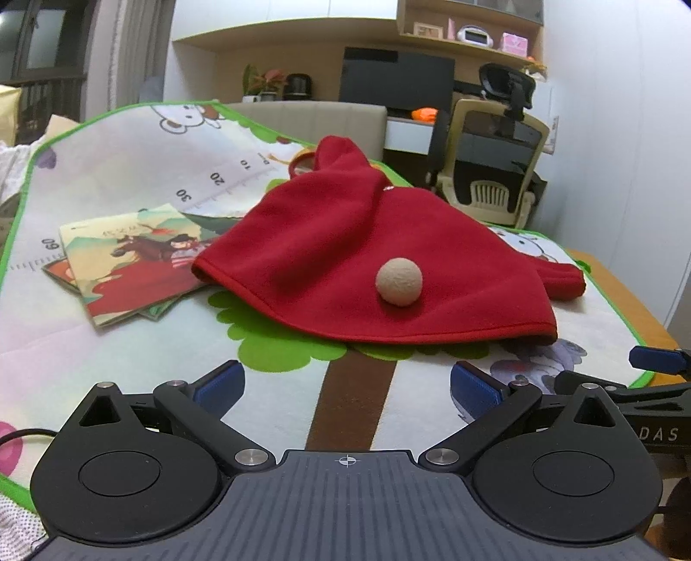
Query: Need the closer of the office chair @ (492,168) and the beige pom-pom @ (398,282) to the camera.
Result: beige pom-pom
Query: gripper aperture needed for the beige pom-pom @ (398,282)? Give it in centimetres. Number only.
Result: 4.2
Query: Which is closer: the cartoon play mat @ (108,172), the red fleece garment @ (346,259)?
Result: red fleece garment
